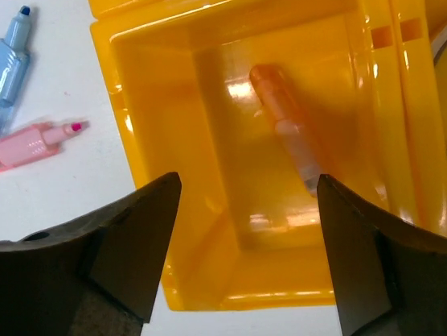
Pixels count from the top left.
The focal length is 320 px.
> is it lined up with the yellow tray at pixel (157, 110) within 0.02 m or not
no
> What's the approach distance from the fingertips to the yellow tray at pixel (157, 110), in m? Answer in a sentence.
Along the tool axis, the yellow tray at pixel (157, 110) sits beyond the tool tip by 0.030 m.
